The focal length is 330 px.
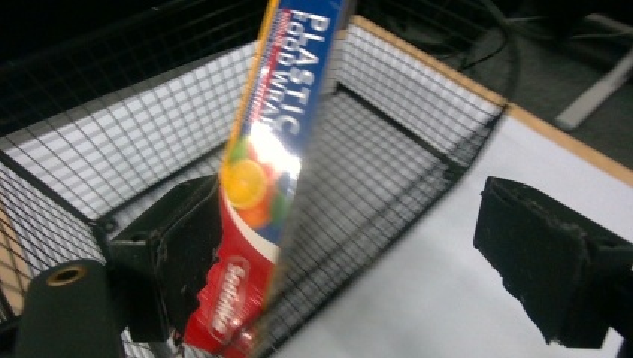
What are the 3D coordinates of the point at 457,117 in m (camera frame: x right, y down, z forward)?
(0.169, -0.074, 0.387)

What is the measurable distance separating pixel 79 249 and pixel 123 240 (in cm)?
30.3

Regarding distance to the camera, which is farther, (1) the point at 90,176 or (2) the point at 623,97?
(2) the point at 623,97

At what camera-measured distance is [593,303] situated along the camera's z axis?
61 mm

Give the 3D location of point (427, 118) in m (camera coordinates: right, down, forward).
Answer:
(0.132, -0.071, 0.382)

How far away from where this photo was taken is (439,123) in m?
0.376

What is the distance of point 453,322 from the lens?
0.258 metres

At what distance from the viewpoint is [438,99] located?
40.1cm

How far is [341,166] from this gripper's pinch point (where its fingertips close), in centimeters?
23.7

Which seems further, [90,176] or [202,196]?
[90,176]

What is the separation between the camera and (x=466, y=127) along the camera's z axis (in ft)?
1.245

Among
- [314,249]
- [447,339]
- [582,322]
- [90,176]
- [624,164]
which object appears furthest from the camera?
[624,164]

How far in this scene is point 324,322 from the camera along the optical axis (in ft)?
0.854

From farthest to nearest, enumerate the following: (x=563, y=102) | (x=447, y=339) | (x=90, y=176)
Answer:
(x=563, y=102) → (x=90, y=176) → (x=447, y=339)

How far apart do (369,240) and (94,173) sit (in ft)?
0.968

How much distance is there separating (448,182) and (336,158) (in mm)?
118

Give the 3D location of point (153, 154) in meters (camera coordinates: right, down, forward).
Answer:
(-0.183, -0.027, 0.363)

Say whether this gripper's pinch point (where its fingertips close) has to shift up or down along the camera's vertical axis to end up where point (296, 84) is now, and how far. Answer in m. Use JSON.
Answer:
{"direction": "up", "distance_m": 0.068}

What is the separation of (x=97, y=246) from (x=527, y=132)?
0.471 m

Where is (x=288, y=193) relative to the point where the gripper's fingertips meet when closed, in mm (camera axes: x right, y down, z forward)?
(-26, 2, 89)

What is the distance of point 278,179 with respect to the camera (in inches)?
8.02

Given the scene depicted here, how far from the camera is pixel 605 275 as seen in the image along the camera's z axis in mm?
58

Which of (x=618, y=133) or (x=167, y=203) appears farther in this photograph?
(x=618, y=133)

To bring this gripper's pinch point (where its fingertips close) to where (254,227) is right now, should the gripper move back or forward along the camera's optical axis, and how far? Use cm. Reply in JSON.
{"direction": "forward", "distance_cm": 9.0}

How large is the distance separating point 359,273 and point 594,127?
139.0cm

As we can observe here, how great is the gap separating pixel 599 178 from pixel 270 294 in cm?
35.8

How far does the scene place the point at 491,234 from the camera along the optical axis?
0.084 metres
